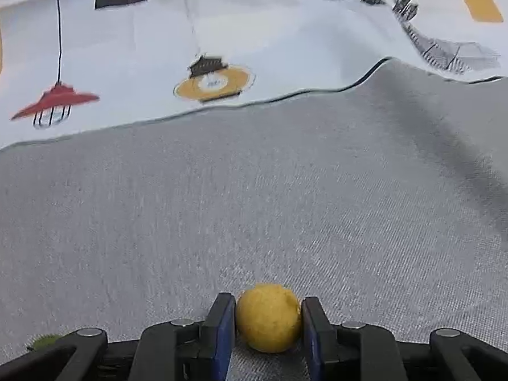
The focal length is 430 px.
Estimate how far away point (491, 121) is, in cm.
27.8
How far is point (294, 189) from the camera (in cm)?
22.9
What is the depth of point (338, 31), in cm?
38.7
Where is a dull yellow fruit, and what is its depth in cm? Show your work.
Position in the image: (268, 321)
Edges: (268, 283), (268, 352)
Size in the image = 352 - 283 = 69 px
Physical size: about 2.3 cm
Depth = focal length * physical size / size in the image = 430 * 2.3 / 69 = 14.3 cm
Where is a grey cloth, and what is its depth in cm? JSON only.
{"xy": [414, 200], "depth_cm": 21.8}
